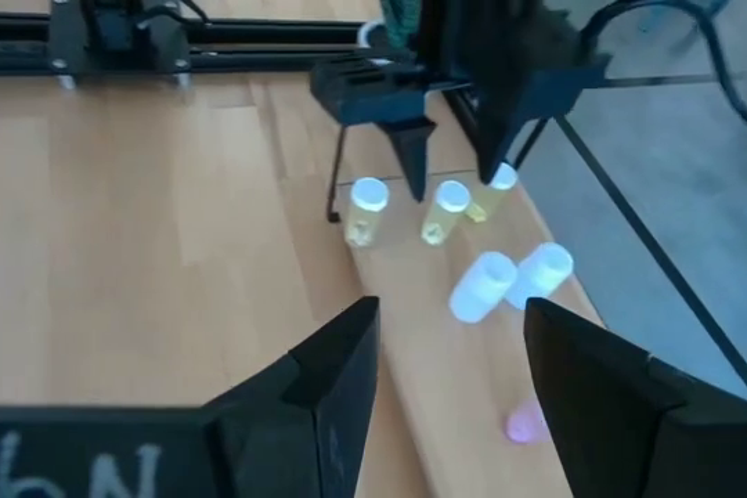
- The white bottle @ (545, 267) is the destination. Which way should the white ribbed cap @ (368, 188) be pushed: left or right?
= right
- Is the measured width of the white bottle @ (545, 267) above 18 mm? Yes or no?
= yes
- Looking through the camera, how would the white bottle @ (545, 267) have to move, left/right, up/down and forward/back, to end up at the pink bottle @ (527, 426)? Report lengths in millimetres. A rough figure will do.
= 21 to the left, 108 down and 30 back
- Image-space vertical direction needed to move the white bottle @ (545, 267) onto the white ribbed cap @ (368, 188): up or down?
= up
